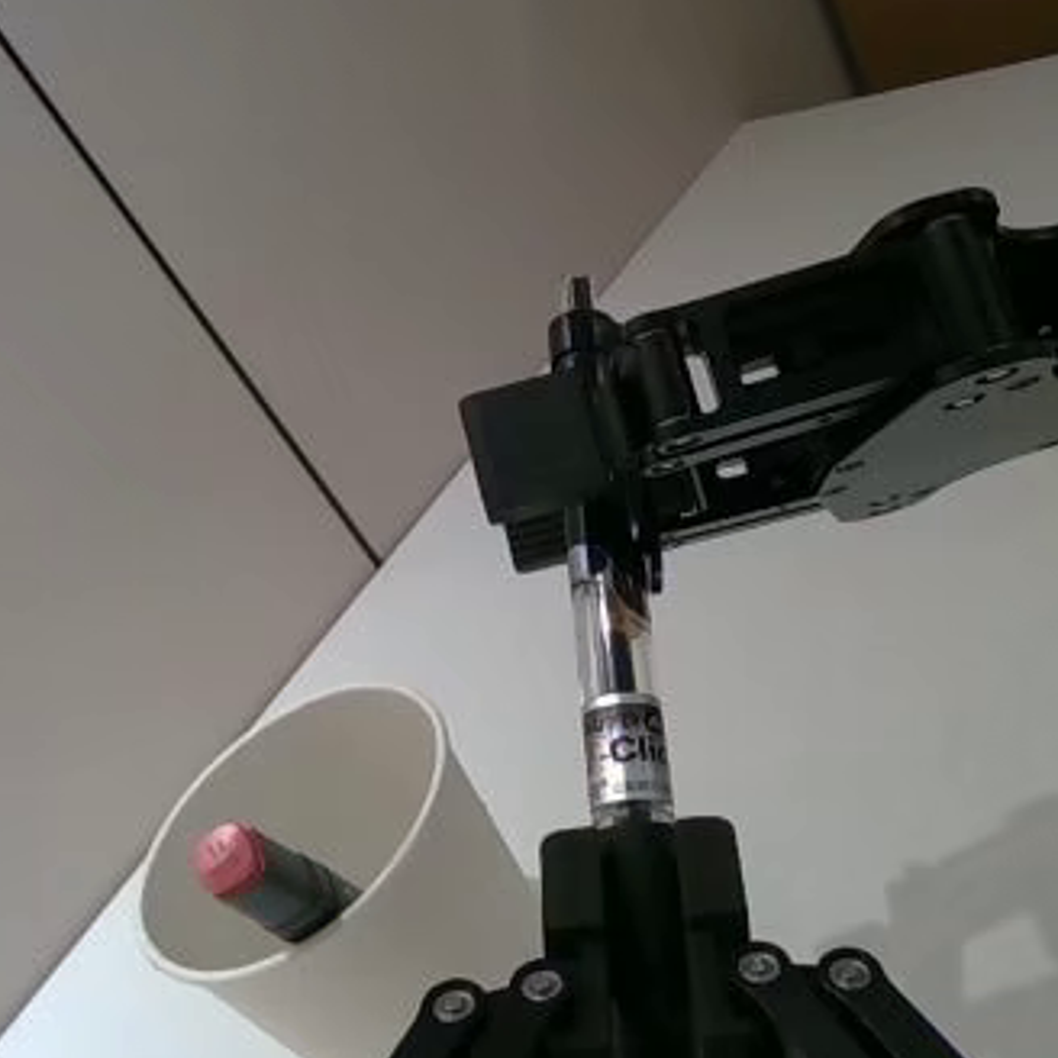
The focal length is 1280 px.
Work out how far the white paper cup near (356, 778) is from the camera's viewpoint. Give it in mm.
I'd say 349 millimetres.

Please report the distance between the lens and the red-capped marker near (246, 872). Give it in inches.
Somewhere near 9.7 inches.

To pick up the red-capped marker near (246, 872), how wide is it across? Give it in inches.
About 0.6 inches.

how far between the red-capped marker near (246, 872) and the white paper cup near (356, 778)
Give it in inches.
That's roughly 4.1 inches.

